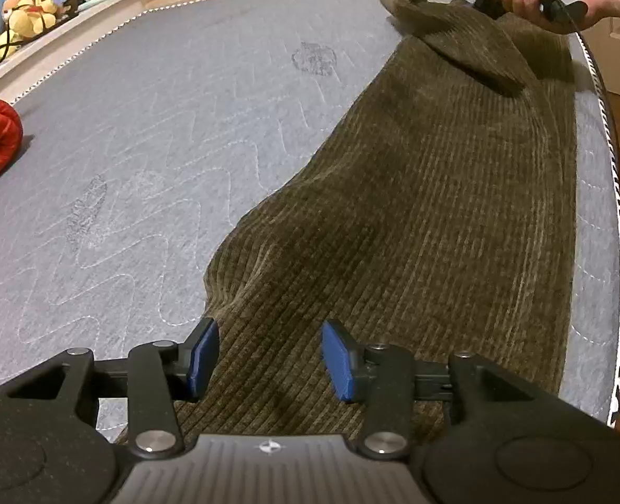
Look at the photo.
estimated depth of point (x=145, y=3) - 1357 mm
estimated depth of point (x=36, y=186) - 546 mm
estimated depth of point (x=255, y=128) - 486 mm
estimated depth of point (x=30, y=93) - 1054 mm
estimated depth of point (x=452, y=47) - 416 mm
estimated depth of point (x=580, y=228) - 265 mm
